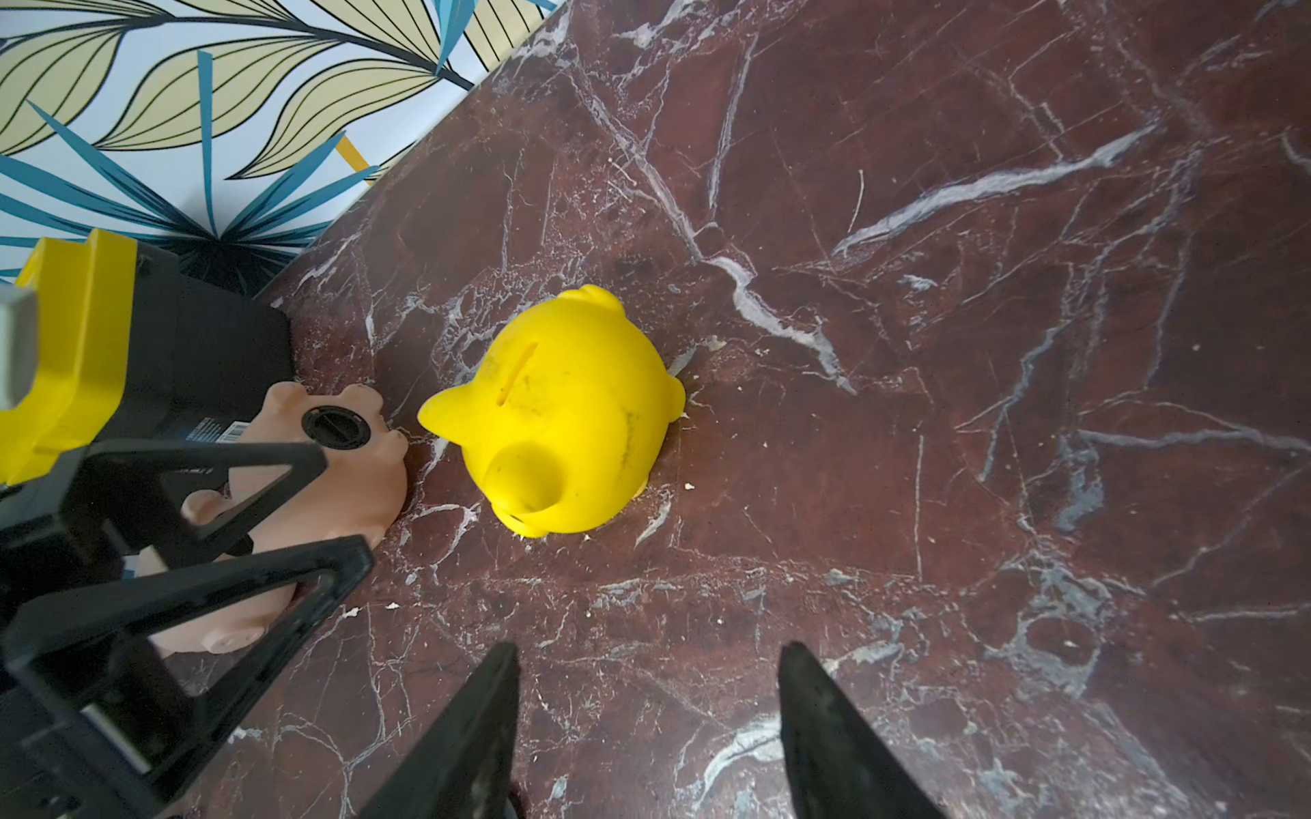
To centre the pink piggy bank at (352, 501) in the next shot, should the wrist yaw left or right?
[A] right
[B] left
Answer: B
Tap the pink piggy bank at (352, 501) on its left side, camera view. Does the pink piggy bank at (352, 501) end up farther or closer, relative to the yellow piggy bank at (557, 422)?
[A] closer
[B] farther
Answer: A
Someone says the yellow piggy bank at (557, 422) is farther from the camera than the pink piggy bank at (352, 501). Are they right?
[A] yes
[B] no
Answer: B
